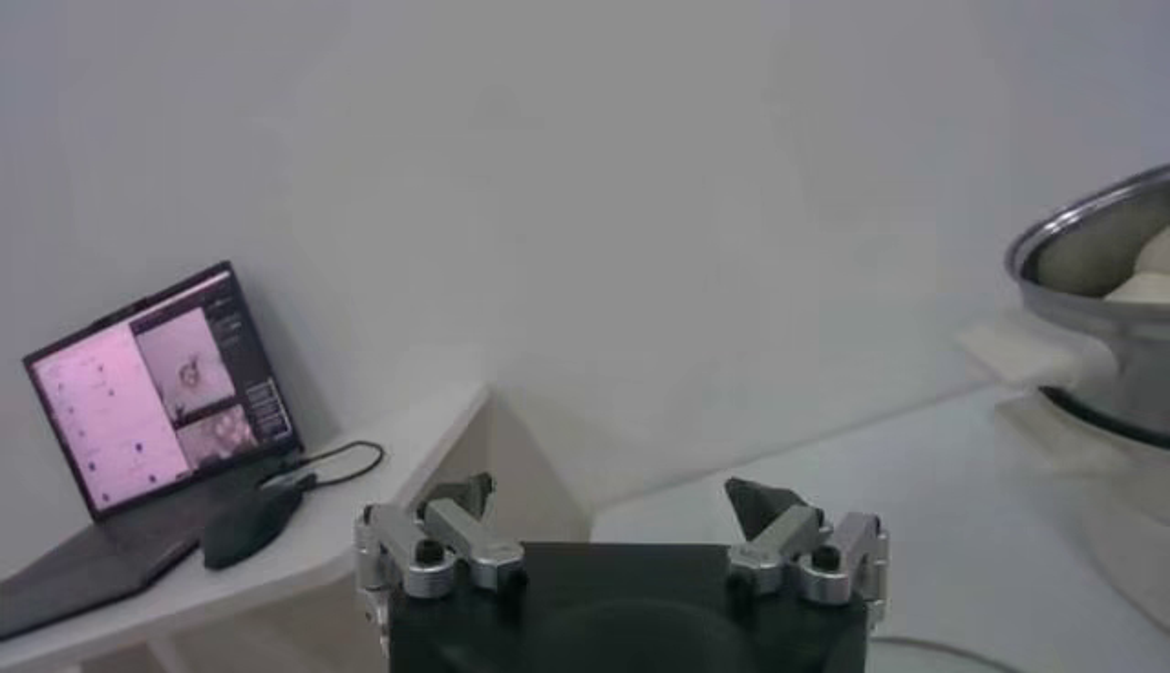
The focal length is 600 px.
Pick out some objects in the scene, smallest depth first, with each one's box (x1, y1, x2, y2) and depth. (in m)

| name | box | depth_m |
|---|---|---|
| white rice cooker | [960, 166, 1170, 629] | 0.298 |
| silver metal pot | [1005, 165, 1170, 448] | 0.399 |
| black computer mouse | [201, 483, 307, 571] | 0.496 |
| black laptop | [0, 262, 300, 638] | 0.767 |

